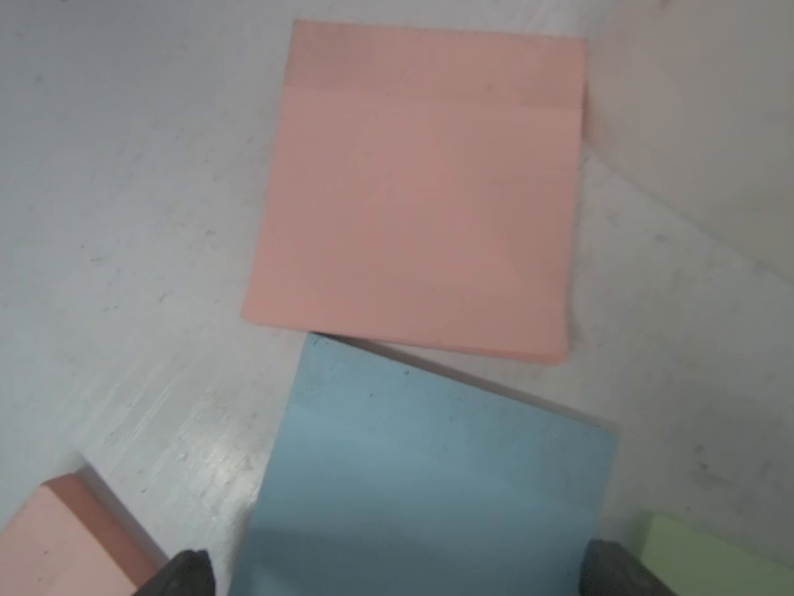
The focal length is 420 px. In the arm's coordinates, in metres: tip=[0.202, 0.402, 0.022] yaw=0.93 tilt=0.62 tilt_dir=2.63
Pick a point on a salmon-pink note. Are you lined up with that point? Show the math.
Salmon-pink note: pixel (415, 241)
Going straight down, the gripper lands at: (382, 552)
Gap right in the picture ≈ 0.010 m
Gap up in the picture ≈ 0.071 m
Picture right, in the arm's axes = (cos(yaw), sin(yaw)) = (cos(0.93), sin(0.93)) = (0.598, 0.802)
Picture up, in the arm's axes = (-sin(yaw), cos(yaw)) = (-0.802, 0.598)
Move = gap right × picture right + gap up × picture up = 0.010 × (0.598, 0.802) + 0.071 × (-0.802, 0.598) = (-0.051, 0.050) m
Goal = tip + move = (0.202, 0.402) + (-0.051, 0.050) = (0.151, 0.452) m
Distance to move = √((-0.051)² + 0.050²) = 0.071 m
Lined up (within 0.02 m)? 0.071 ≥ 0.02, so no
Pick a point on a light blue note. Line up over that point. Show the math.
Light blue note: pixel (432, 497)
Going straight down, the gripper lands at: (382, 552)
Gap right in the picture ≈ 0.012 m
Gap up in the picture ≈ 0.013 m
Picture right, in the arm's axes = (cos(yaw), sin(yaw)) = (cos(0.93), sin(0.93)) = (0.598, 0.802)
Picture up, in the arm's axes = (-sin(yaw), cos(yaw)) = (-0.802, 0.598)
Move = gap right × picture right + gap up × picture up = 0.012 × (0.598, 0.802) + 0.013 × (-0.802, 0.598) = (-0.003, 0.017) m
Goal = tip + move = (0.202, 0.402) + (-0.003, 0.017) = (0.199, 0.419) m
Distance to move = √((-0.003)² + 0.017²) = 0.017 m
Already lined up (within 0.02 m)? 0.017 < 0.02, so yes
